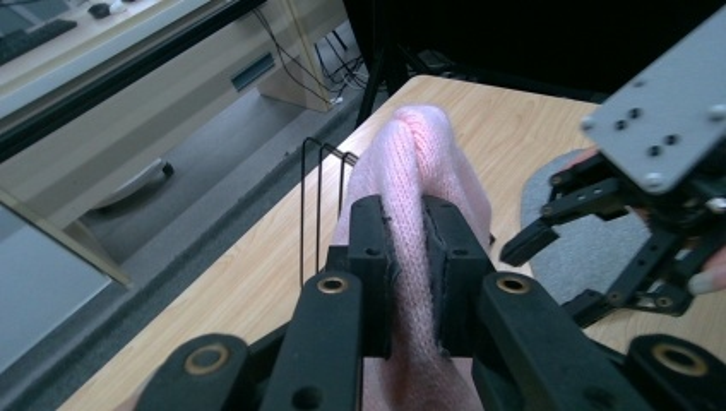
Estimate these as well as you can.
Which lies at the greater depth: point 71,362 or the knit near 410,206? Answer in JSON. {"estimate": "point 71,362"}
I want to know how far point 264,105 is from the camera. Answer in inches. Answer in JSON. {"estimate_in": 80.9}
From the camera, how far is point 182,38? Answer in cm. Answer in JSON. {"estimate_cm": 94.9}
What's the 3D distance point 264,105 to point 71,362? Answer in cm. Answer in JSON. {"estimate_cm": 142.4}
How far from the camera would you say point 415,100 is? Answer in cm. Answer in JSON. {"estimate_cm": 69.0}
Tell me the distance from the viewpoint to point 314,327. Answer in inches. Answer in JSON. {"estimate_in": 2.4}
